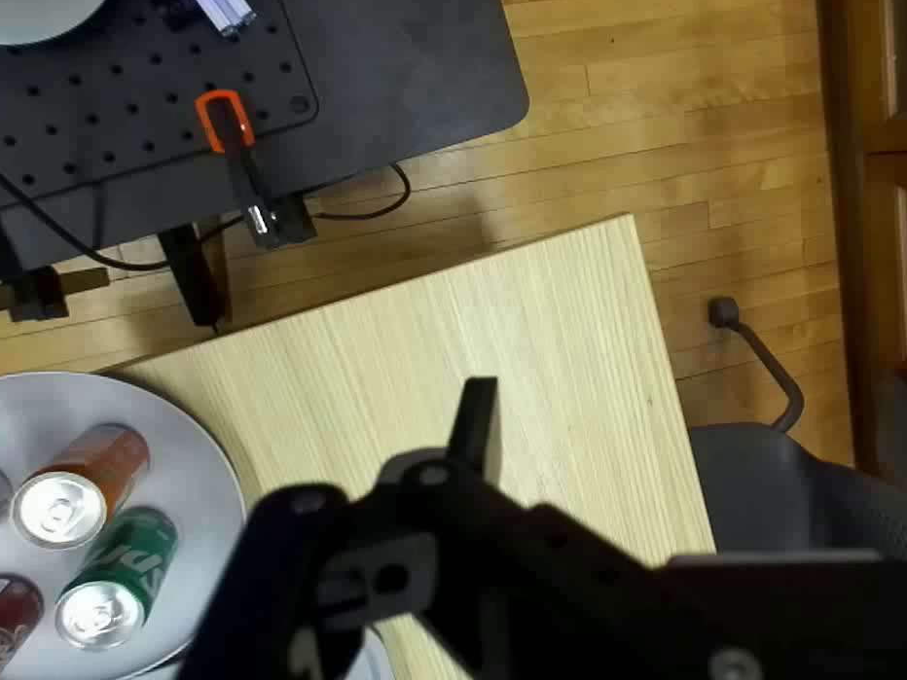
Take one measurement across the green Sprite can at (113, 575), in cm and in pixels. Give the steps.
Real size ≈ 5.3 cm
Endpoints: (89, 559), (153, 602)
Size in the image = √((153 - 89)² + (602 - 559)²) = 77 px
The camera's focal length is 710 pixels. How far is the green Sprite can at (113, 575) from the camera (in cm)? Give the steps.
Distance = focal length · real size / size in the image = 710 · 5.3 / 77 = 48.9 cm
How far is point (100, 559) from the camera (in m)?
0.497
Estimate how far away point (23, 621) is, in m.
0.538
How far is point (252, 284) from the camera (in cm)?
125.0
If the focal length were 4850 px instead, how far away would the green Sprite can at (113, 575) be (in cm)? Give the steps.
Distance = focal length · real size / size in the image = 4850 · 5.3 / 77 = 333.8 cm
